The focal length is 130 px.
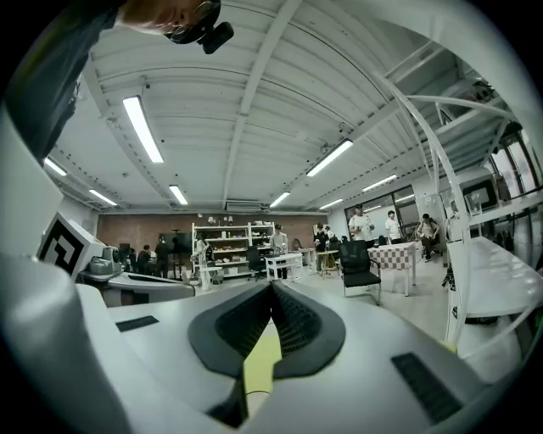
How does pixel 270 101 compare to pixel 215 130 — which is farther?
pixel 215 130

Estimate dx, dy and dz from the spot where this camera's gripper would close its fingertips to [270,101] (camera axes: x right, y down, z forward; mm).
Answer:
(-26, -1592, 1235)

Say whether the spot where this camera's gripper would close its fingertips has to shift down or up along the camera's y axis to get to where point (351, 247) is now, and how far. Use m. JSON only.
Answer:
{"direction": "down", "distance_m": 0.405}

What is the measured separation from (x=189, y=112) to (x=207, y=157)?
3.271 ft

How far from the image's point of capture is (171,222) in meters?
3.678

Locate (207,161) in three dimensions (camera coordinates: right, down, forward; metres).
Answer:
(-1.333, -1.164, 2.337)

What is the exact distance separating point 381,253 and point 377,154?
2.400m

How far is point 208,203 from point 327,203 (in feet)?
14.577

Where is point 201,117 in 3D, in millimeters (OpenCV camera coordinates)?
(-1001, -1422, 1394)

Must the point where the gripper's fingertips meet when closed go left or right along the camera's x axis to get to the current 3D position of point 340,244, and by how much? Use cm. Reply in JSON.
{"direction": "right", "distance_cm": 109.6}

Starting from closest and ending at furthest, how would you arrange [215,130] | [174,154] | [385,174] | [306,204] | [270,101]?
[270,101] → [215,130] → [174,154] → [385,174] → [306,204]

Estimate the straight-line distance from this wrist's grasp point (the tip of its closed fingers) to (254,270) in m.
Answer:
4.112

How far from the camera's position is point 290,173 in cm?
319.2

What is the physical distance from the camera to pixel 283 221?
5170 mm

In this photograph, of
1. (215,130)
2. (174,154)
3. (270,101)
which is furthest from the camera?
(174,154)

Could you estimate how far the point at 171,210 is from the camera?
146.73 inches

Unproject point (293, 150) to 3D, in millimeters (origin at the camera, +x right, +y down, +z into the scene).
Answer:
(405, -1348, 2358)

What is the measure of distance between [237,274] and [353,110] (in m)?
4.925

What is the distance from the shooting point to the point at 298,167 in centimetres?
294.6

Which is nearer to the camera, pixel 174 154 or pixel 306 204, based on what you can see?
pixel 174 154

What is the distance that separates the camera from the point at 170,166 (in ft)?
7.199

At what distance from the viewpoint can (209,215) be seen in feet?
14.088

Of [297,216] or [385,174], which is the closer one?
[385,174]

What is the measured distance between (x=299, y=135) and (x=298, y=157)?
0.967m

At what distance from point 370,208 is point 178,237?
7.066 meters

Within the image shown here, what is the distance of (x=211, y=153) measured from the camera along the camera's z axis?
2.133 metres

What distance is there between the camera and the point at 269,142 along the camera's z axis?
2112 millimetres
